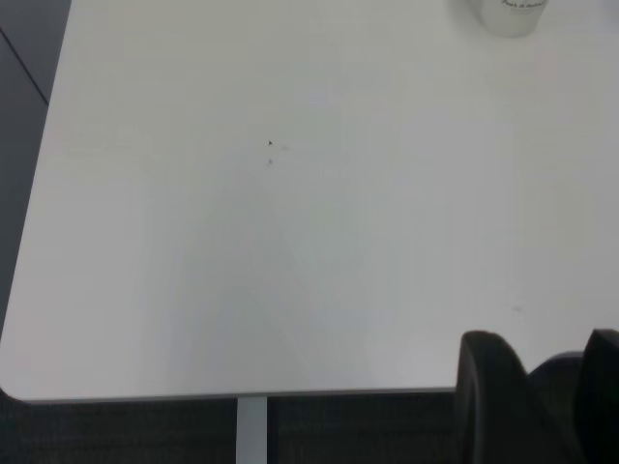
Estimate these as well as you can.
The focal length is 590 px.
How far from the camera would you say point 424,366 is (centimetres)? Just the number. 46.5
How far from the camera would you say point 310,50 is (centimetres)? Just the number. 61.5
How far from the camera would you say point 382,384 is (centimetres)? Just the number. 45.9
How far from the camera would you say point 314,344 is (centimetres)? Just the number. 47.4
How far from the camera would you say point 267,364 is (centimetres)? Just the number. 46.7
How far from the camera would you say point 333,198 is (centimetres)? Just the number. 53.5
